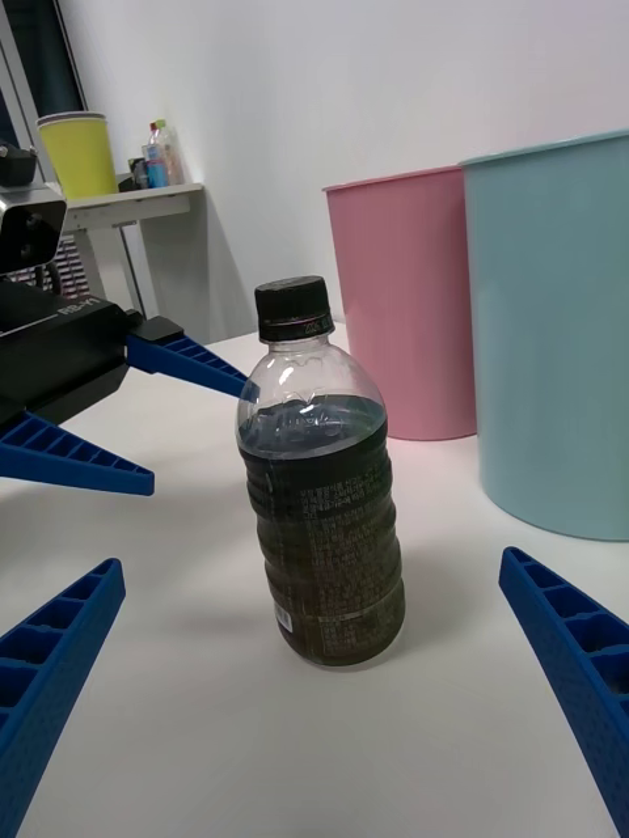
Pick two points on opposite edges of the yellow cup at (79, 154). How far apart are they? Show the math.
True size ~ 18.2 cm
Edge pixels: (50, 159), (110, 149)
Size in pixels = sqrt((110 - 50)**2 + (159 - 149)**2) = 61 px
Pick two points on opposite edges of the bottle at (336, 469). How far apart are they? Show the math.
True size ~ 6.3 cm
Edge pixels: (247, 478), (389, 464)
Size in pixels = sqrt((389 - 247)**2 + (478 - 464)**2) = 143 px
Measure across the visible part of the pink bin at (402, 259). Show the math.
True size ~ 21.8 cm
Edge pixels: (393, 177), (434, 438)
Size in pixels = sqrt((434 - 393)**2 + (438 - 177)**2) = 264 px
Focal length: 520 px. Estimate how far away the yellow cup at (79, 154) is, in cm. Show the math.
Distance from the camera = focal length * true size / size in pixels = 520 * 18.2 / 61 = 155.1 cm
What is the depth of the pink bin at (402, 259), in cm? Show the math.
Distance from the camera = focal length * true size / size in pixels = 520 * 21.8 / 264 = 42.9 cm
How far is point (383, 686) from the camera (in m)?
0.240
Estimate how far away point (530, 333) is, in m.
0.282
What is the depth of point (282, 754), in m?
0.216
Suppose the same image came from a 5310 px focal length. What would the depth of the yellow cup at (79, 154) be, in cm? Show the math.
Distance from the camera = focal length * true size / size in pixels = 5310 * 18.2 / 61 = 1584.3 cm
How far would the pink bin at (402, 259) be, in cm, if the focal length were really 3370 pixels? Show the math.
Distance from the camera = focal length * true size / size in pixels = 3370 * 21.8 / 264 = 278.3 cm
